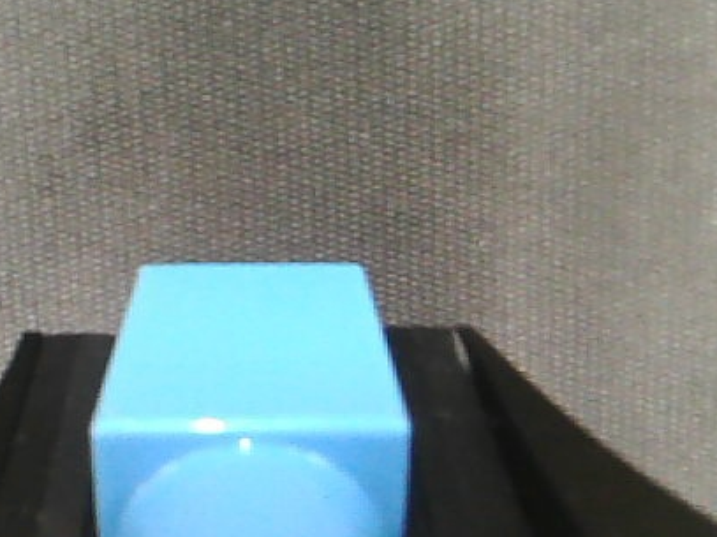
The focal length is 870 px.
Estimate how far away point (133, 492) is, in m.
0.078
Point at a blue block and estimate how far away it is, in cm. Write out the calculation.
Position in the image: (251, 425)
Opposite edges: (92, 437), (409, 437)
Size in pixels = 409 − 92 = 317 px
True size ≈ 2.8 cm
Depth = focal length × true size / size in pixels = 870 × 2.8 / 317 = 7.7 cm
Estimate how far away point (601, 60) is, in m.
0.168
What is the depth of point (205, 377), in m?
0.085
